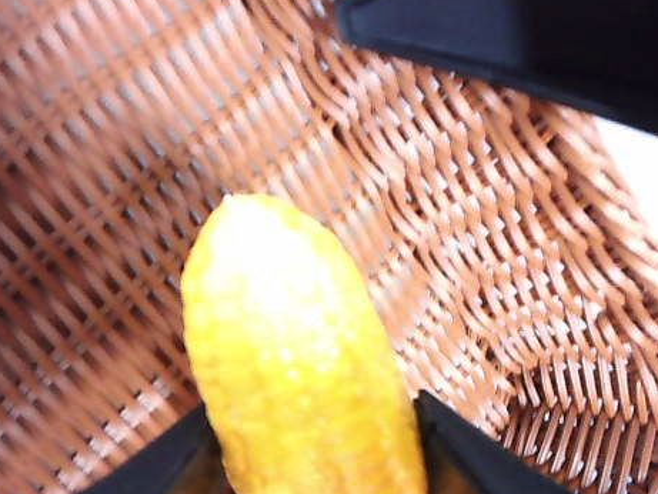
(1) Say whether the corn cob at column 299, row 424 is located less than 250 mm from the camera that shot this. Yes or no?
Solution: yes
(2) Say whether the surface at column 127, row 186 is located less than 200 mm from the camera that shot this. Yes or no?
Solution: yes
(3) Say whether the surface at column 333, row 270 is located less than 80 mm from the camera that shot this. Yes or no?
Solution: no
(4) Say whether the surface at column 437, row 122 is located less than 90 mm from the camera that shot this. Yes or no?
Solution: no
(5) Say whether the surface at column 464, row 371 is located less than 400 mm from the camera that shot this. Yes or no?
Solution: yes
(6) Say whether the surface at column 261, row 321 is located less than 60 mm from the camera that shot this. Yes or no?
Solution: no
